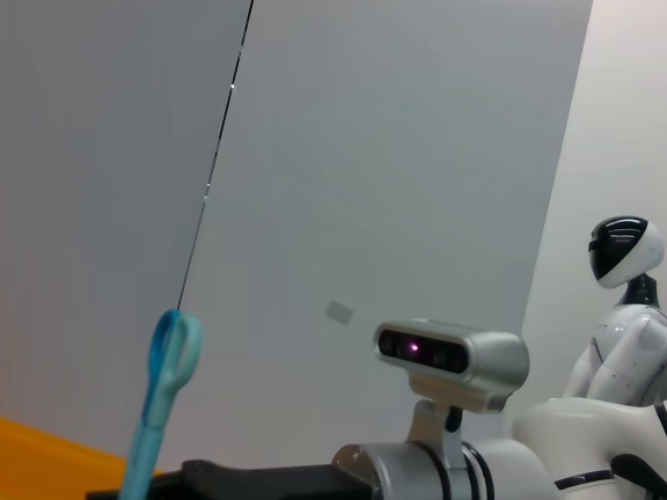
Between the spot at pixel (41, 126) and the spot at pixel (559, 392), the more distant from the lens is the spot at pixel (559, 392).
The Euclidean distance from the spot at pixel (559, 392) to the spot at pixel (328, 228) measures 1.89 metres.
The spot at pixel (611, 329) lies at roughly 1.94 metres from the camera.
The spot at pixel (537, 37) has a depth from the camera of 0.81 metres.
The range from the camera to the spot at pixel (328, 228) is 0.83 metres.
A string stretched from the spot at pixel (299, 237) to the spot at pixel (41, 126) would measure 0.35 metres.
